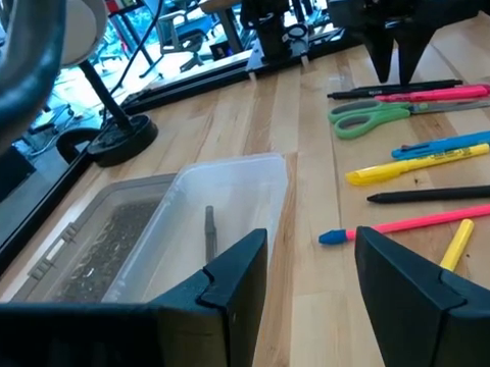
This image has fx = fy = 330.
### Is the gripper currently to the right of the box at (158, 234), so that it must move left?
Yes.

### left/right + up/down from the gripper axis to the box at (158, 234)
Left 0.139 m / down 0.107 m.

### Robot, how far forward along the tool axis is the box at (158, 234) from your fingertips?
Approximately 0.206 m.

